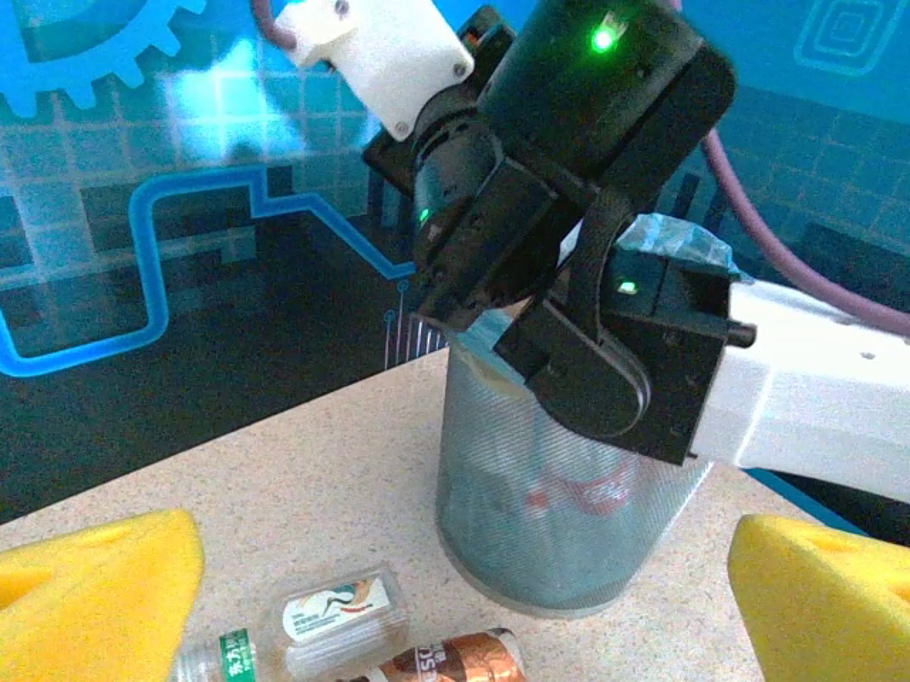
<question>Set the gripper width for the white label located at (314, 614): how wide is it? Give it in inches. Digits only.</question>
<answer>1.1</answer>
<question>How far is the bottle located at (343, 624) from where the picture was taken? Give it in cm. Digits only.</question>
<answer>40.1</answer>
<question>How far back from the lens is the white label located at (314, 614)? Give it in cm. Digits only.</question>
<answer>40.4</answer>
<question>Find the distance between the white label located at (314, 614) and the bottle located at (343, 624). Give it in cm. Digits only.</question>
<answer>2.2</answer>
